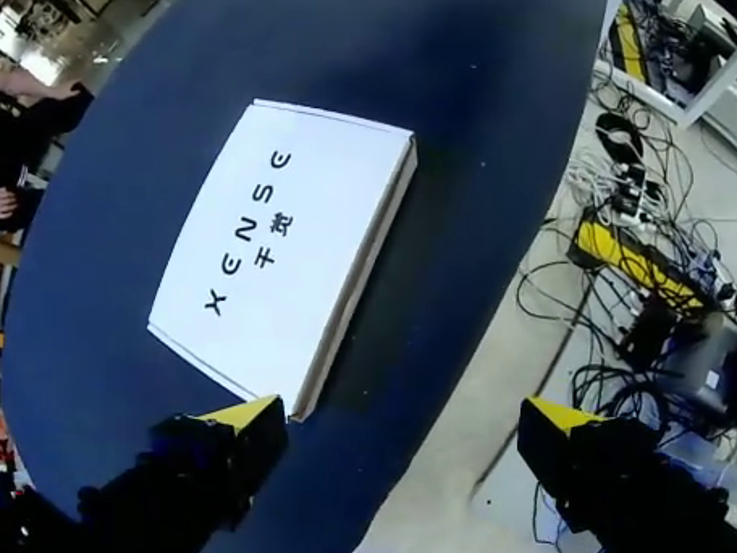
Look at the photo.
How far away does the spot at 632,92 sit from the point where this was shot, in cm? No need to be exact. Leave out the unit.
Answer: 94
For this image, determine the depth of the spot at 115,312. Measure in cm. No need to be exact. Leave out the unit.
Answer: 28
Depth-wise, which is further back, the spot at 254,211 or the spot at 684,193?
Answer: spot at 684,193
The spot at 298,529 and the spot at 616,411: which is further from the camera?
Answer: spot at 616,411
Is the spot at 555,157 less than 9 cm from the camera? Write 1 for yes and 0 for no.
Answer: 0
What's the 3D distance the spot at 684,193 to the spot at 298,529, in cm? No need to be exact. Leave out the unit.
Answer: 150
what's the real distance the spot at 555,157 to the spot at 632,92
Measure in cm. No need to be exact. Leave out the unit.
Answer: 136
